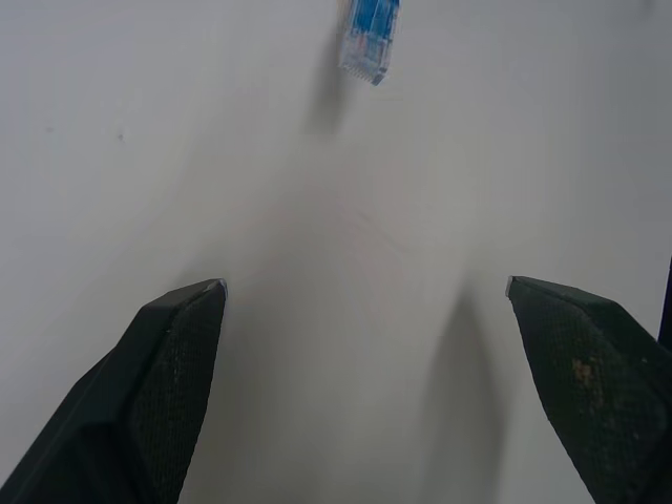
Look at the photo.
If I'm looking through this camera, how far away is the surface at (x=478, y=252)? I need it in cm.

13.3 cm.

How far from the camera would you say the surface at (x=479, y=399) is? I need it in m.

0.117 m.

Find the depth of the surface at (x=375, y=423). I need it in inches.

4.3 in.

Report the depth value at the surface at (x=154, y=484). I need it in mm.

62 mm.

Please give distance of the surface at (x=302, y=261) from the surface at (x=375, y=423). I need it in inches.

1.9 in.

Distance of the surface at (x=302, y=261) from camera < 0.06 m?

No.

